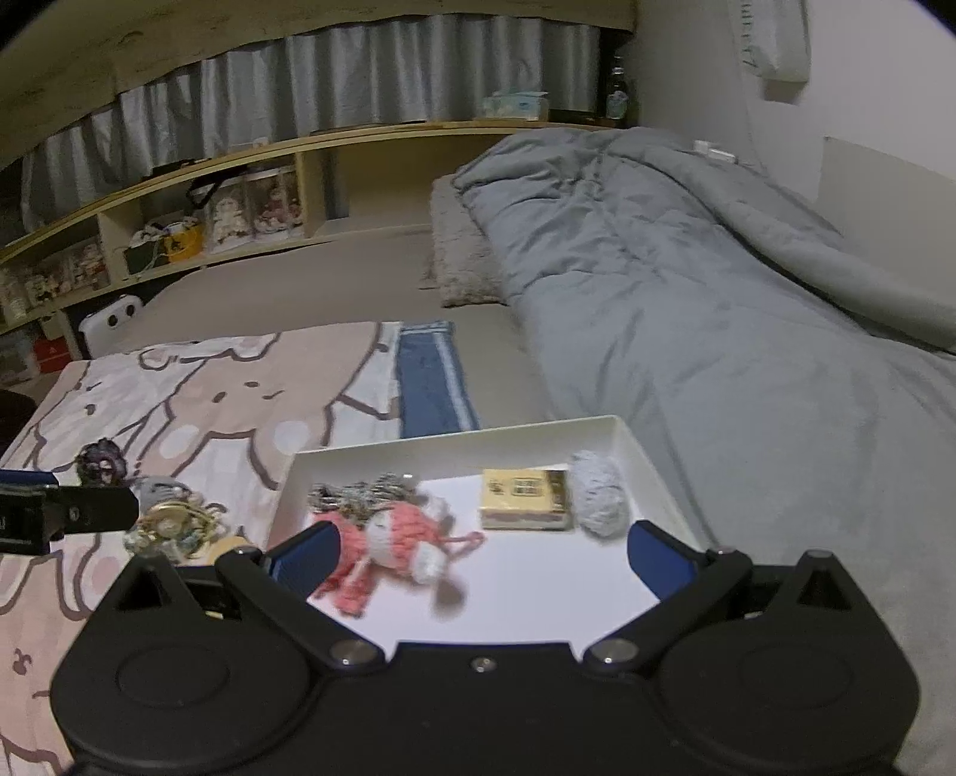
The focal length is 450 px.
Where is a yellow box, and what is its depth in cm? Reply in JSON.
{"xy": [524, 498], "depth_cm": 36.4}
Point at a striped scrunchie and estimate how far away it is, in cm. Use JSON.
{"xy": [359, 492], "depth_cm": 36.3}
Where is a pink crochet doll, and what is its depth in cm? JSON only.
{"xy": [395, 541], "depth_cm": 30.9}
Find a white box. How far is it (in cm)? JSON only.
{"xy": [454, 445], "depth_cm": 40.9}
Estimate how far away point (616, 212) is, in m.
0.649
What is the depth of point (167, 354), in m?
0.632
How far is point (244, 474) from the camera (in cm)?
42.8
